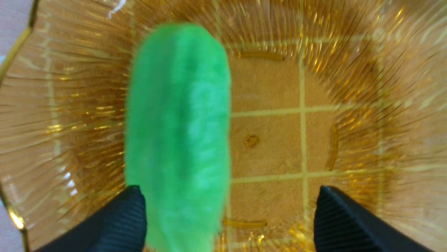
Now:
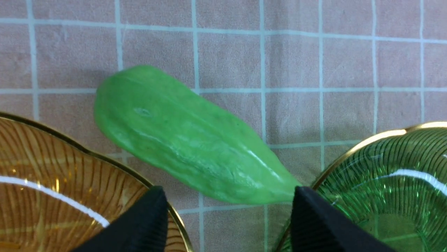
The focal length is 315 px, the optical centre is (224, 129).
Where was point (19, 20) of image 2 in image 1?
out of view
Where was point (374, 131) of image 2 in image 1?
out of view
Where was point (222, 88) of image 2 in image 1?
out of view
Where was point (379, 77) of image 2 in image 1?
out of view
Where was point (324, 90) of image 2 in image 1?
out of view
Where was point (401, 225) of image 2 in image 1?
out of view
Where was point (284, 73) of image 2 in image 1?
out of view
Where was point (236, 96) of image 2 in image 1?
out of view
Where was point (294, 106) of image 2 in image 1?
out of view
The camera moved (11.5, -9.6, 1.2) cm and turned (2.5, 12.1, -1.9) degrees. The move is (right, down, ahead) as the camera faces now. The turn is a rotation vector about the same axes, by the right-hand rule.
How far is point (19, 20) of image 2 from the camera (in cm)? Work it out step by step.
Match in image 1: out of view, so can't triangulate
Depth ≈ 17.6 cm
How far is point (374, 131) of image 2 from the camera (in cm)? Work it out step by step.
Match in image 1: out of view, so can't triangulate
Depth ≈ 25.4 cm
